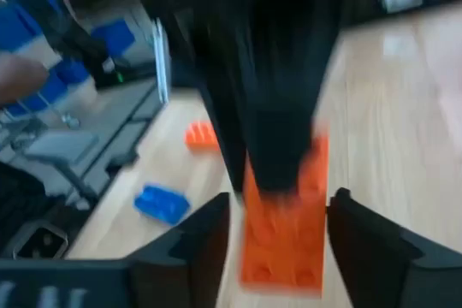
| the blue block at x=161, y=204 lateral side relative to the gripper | left |
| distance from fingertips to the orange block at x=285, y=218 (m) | 0.009 |
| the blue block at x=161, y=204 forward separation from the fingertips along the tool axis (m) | 0.164 |
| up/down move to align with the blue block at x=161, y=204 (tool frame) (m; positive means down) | 0.097 |
